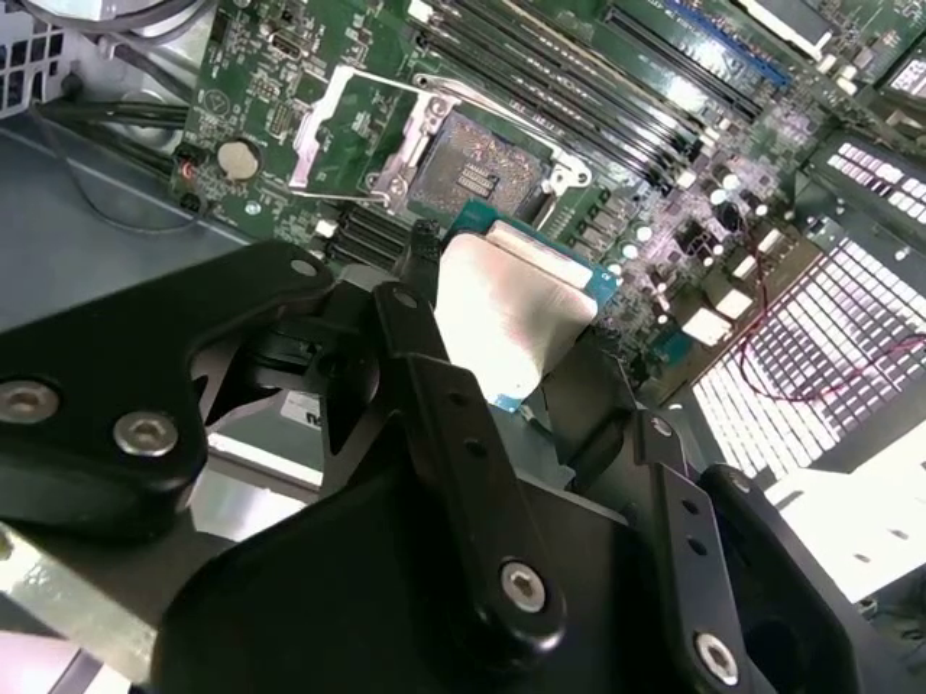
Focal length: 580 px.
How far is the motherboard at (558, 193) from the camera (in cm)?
30.9
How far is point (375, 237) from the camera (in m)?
0.318
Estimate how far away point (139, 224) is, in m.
0.286
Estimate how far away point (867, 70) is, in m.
0.267
